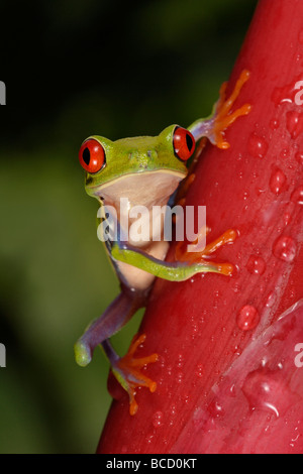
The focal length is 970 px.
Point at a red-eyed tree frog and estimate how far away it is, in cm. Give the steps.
Location: (144, 258)
Opposite edges: (129, 409), (244, 71)
Apparent span = √((244 − 129)² + (409 − 71)²) = 357 px
True span ≈ 6.4 cm
Distance from the camera = focal length × true span ÷ apparent span = 970 × 6.4 ÷ 357 = 17.4 cm
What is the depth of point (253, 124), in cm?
13.6
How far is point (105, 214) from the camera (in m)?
0.191
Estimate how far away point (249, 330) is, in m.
0.132
